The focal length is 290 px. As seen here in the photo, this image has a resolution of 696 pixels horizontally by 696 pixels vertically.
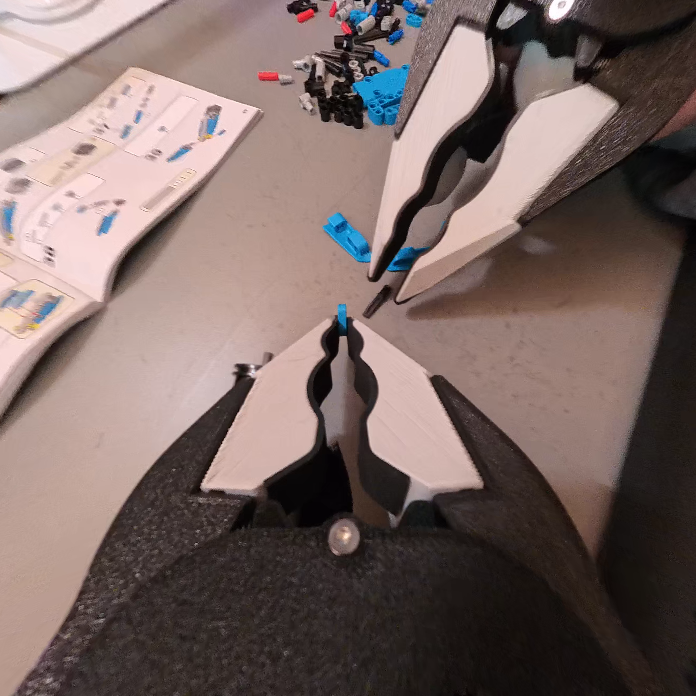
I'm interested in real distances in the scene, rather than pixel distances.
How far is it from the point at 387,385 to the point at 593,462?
5.23 inches

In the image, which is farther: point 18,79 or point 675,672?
point 18,79

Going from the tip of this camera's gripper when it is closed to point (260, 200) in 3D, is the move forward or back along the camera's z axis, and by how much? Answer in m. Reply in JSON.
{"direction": "forward", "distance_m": 0.050}

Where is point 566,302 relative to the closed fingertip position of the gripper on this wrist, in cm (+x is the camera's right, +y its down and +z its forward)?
(13.0, -1.3, 2.2)

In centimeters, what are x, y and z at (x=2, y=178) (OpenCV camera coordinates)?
(-22.8, -11.1, 19.2)

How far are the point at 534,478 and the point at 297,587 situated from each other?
54mm

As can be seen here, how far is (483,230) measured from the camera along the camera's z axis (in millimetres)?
121

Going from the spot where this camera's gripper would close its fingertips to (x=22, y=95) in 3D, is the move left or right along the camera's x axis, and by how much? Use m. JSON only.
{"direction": "left", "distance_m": 0.268}

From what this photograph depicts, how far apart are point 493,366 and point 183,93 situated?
311mm

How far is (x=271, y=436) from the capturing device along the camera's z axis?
75mm

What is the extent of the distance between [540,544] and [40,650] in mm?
208

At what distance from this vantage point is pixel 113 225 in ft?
0.596

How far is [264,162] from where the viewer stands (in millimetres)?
213

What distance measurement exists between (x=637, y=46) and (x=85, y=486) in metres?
0.278

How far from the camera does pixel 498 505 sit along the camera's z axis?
6.0 cm

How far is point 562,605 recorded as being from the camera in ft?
0.144

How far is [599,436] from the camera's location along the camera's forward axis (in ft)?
0.496

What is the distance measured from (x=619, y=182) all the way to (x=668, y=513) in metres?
0.204

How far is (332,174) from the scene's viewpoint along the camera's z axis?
0.208m

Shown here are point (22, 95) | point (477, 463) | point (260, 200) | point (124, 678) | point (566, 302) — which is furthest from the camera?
point (22, 95)

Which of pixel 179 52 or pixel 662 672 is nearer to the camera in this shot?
pixel 662 672

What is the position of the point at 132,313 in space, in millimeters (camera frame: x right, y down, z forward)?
(-131, -21, 177)

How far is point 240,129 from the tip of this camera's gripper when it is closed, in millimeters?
182

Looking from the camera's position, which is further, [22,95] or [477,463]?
[22,95]

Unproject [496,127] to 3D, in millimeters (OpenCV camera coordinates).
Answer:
(65, -97, 128)

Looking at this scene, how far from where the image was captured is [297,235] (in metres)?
0.193

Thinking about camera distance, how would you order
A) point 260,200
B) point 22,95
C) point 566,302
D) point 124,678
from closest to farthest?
point 124,678 < point 566,302 < point 260,200 < point 22,95
